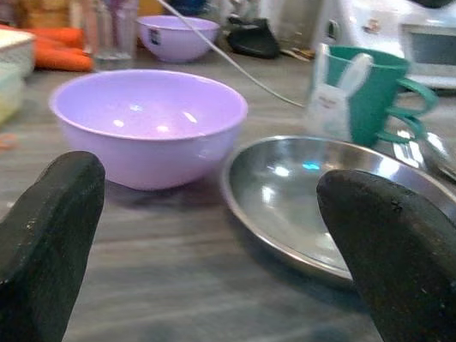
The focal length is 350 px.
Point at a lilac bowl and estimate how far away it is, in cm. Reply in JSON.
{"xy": [147, 119], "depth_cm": 31.1}
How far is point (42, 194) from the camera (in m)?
0.072
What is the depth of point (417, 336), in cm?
6.5
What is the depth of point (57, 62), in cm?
50.0
